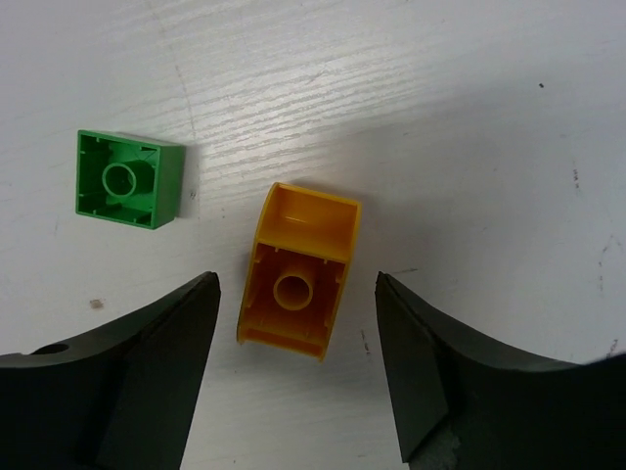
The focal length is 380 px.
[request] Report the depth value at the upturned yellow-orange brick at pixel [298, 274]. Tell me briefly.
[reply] Looks like 12.4 cm.
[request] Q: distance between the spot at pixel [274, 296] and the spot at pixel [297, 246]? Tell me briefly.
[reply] About 1.9 cm.
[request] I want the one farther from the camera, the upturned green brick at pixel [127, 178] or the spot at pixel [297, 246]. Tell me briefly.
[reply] The upturned green brick at pixel [127, 178] is more distant.
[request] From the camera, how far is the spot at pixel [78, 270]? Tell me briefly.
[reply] 17.6 cm.
